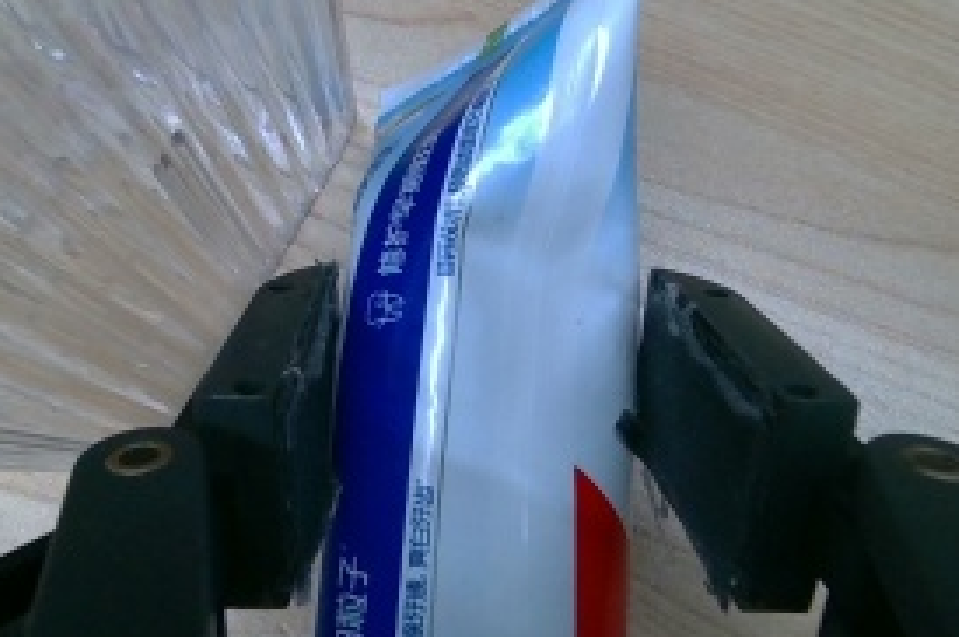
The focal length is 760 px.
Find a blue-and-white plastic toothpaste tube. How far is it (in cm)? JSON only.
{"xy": [474, 558], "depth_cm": 8.5}
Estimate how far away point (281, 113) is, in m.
0.110
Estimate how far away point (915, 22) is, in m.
0.145
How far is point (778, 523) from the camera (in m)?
0.072
